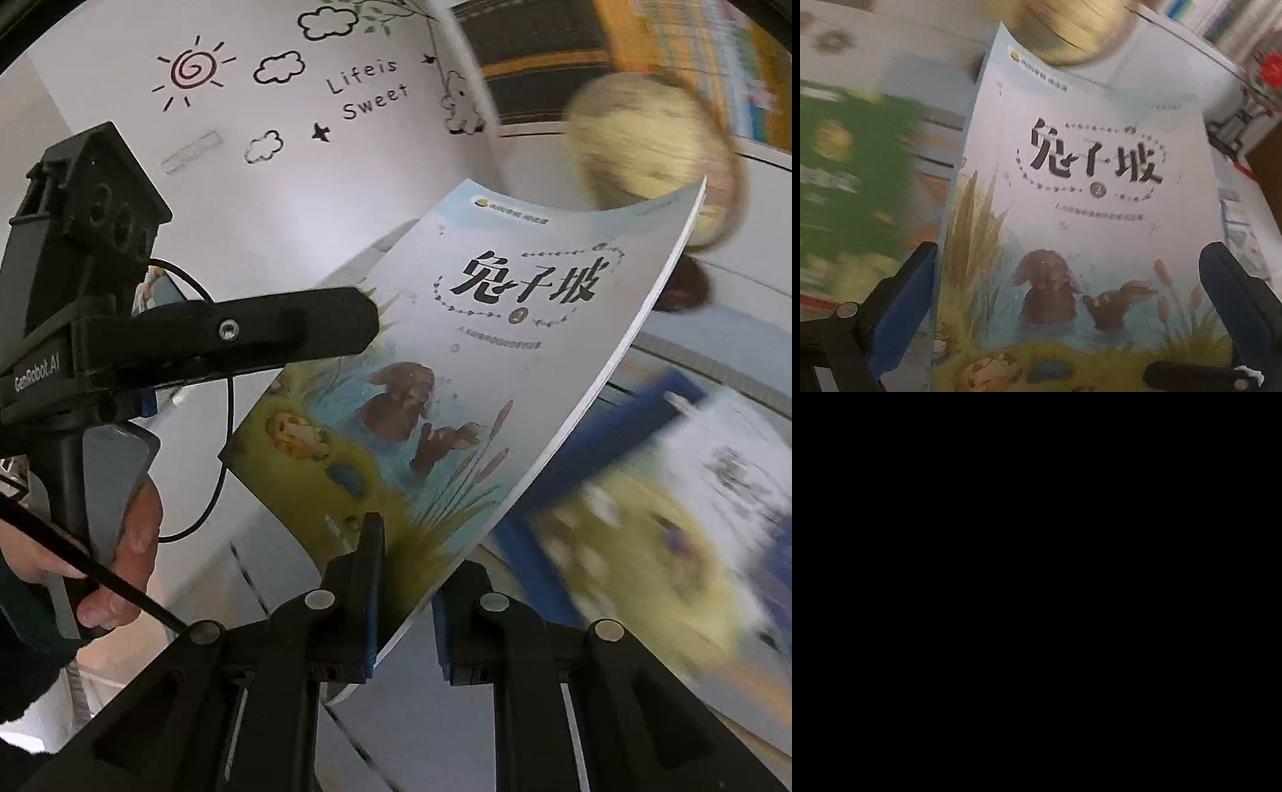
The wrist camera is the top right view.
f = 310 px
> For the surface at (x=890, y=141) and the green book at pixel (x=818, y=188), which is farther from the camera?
The farther one is the surface at (x=890, y=141).
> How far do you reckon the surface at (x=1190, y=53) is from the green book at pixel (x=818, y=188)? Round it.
0.66 m
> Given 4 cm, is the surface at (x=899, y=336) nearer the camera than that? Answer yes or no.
no
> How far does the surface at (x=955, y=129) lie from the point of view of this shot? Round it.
I'd say 0.38 m.
